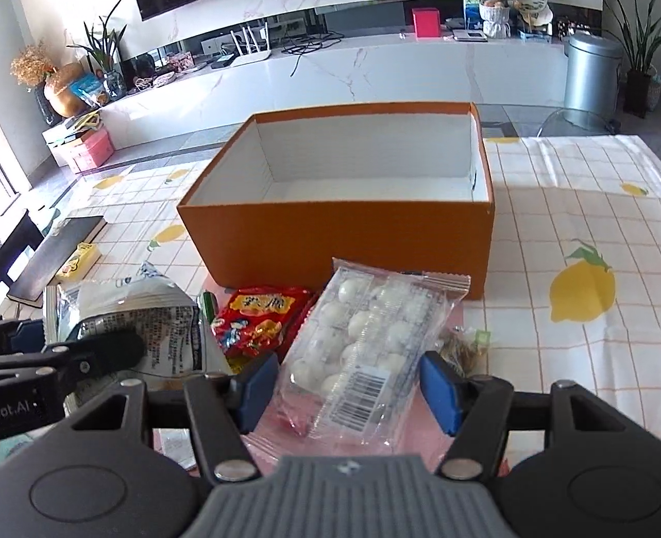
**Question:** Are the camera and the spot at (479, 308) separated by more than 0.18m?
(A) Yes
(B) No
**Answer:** (A)

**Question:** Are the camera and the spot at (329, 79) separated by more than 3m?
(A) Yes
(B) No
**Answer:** (B)

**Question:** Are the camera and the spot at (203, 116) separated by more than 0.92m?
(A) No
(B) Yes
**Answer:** (B)

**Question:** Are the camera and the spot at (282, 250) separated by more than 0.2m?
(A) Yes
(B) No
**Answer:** (A)

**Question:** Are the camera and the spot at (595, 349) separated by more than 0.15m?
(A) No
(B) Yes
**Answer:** (B)

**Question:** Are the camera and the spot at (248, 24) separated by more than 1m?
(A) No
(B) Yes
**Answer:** (B)

